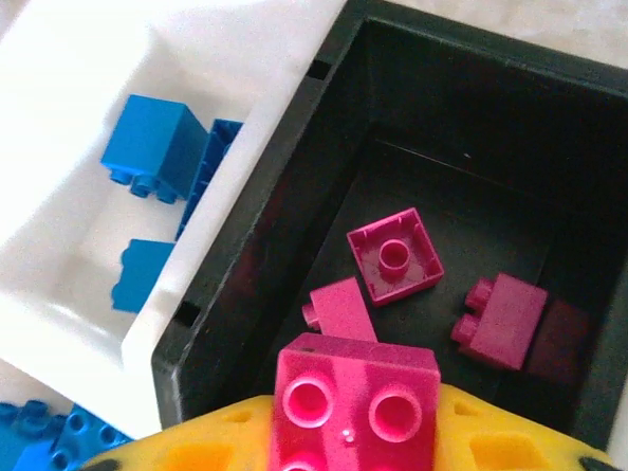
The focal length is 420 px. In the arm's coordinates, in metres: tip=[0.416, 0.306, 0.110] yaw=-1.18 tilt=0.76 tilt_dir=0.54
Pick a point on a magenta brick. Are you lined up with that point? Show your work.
Magenta brick: pixel (355, 418)
Spot straight below the gripper: (341, 415)
Gap right in the picture: about 0.005 m
Gap up in the picture: about 0.001 m
Picture right, in the arm's axes = (cos(yaw), sin(yaw)) = (cos(-1.18), sin(-1.18)) = (0.381, -0.925)
Picture up, in the arm's axes = (-sin(yaw), cos(yaw)) = (0.925, 0.381)
Move = gap right * picture right + gap up * picture up = 0.005 * (0.381, -0.925) + 0.001 * (0.925, 0.381) = (0.003, -0.004) m
Target = tip + move = (0.416, 0.306) + (0.003, -0.004) = (0.419, 0.302) m
Length of the move = sqrt(0.003^2 + (-0.004)^2) = 0.005 m
Lined up (within 0.02 m)? 0.005 < 0.02, so yes
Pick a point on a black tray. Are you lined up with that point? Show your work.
Black tray: pixel (497, 48)
Spot straight below the gripper: (341, 415)
Gap right in the picture: about 0.050 m
Gap up in the picture: about 0.110 m
Picture right, in the arm's axes = (cos(yaw), sin(yaw)) = (cos(-1.18), sin(-1.18)) = (0.381, -0.925)
Picture up, in the arm's axes = (-sin(yaw), cos(yaw)) = (0.925, 0.381)
Move = gap right * picture right + gap up * picture up = 0.050 * (0.381, -0.925) + 0.110 * (0.925, 0.381) = (0.121, -0.004) m
Target = tip + move = (0.416, 0.306) + (0.121, -0.004) = (0.537, 0.302) m
Length of the move = sqrt(0.121^2 + (-0.004)^2) = 0.121 m
Lined up (within 0.02 m)? 0.121 >= 0.02, so no
